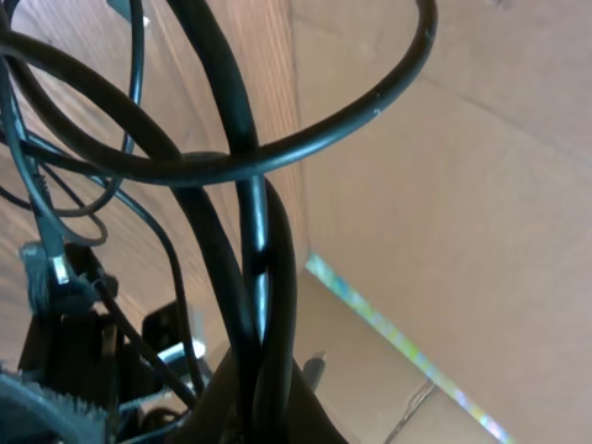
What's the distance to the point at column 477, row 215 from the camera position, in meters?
0.495 m.
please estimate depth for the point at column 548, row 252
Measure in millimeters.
454 mm.
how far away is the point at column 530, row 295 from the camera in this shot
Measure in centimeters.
52.5 cm.
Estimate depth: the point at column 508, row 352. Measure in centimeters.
66.2 cm.
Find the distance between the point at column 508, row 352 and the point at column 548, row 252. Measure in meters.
0.280 m.
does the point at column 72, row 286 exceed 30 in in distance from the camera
No.
